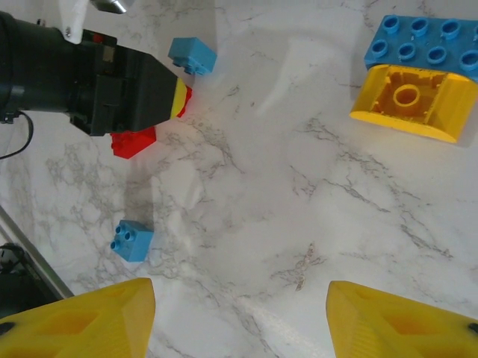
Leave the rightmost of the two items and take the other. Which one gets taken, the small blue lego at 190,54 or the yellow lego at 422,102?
the small blue lego
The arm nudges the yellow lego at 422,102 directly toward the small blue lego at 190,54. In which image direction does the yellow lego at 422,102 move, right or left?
left
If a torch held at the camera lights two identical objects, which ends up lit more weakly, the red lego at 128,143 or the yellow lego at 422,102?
the red lego
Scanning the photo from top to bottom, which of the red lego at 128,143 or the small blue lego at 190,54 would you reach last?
the red lego
